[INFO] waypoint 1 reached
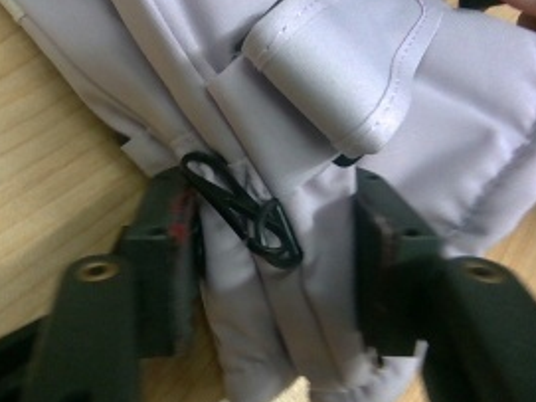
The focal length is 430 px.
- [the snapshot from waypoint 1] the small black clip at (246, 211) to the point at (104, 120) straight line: 5 centimetres
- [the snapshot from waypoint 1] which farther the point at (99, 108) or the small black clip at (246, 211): the point at (99, 108)
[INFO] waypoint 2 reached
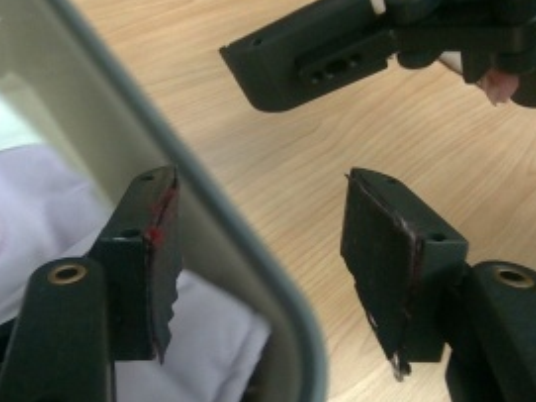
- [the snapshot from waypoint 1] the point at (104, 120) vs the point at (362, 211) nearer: the point at (362, 211)
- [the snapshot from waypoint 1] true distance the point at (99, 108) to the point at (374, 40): 7 centimetres
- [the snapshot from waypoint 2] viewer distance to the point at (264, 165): 29 centimetres
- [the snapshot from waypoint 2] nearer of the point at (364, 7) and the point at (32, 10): the point at (364, 7)
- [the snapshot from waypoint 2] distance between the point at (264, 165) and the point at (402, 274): 21 centimetres
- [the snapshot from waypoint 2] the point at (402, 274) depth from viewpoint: 8 centimetres
